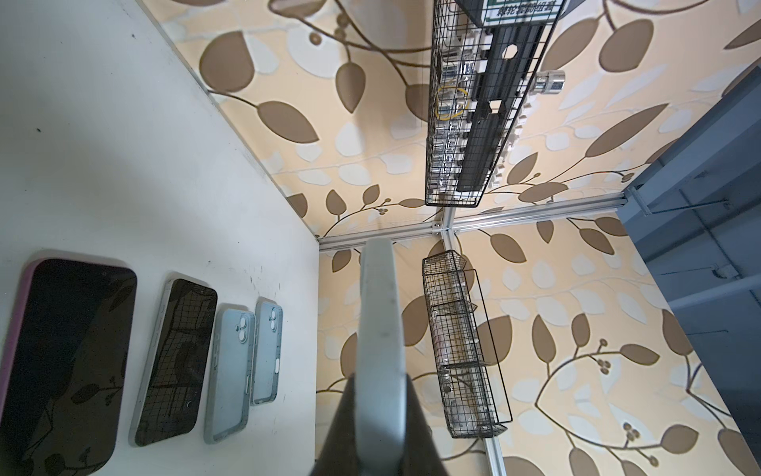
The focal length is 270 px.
Ignore everything else; how wide is the pale-rimmed phone at 176,362 (metres)?
Answer:
0.067 m.
Can you see whether the pale-rimmed phone at 176,362 or the pink-cased phone at 65,362 is farther from the camera?
Answer:
The pale-rimmed phone.
